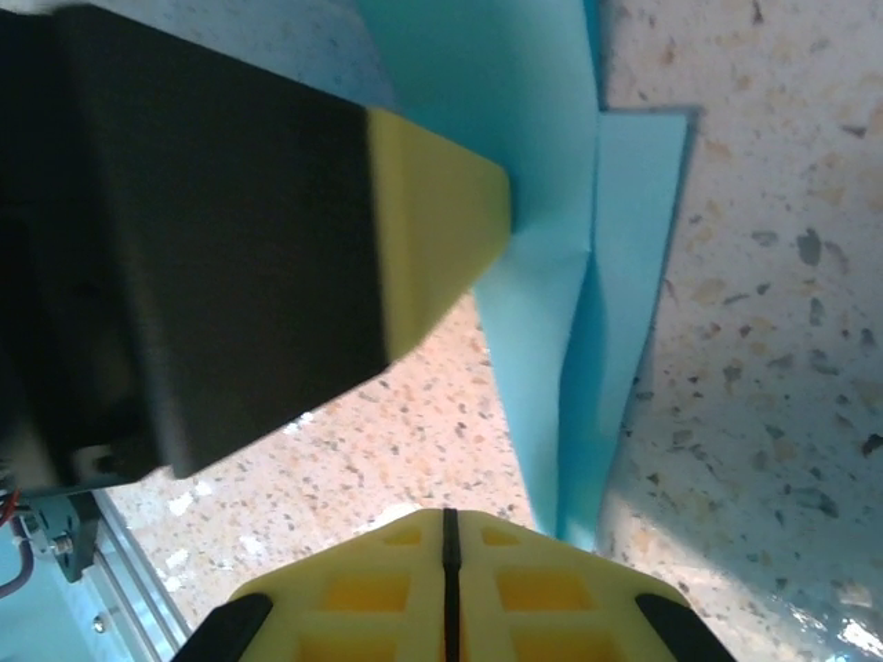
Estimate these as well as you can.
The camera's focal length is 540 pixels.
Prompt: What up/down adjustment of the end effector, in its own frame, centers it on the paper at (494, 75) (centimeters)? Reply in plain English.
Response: The up/down move of the end effector in its own frame that lines it up with the paper at (494, 75) is 7.2 cm up.

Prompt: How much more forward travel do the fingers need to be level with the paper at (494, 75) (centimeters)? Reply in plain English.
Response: Along the gripper's pointing direction, the paper at (494, 75) lies ahead of the fingertips by 4.3 cm.

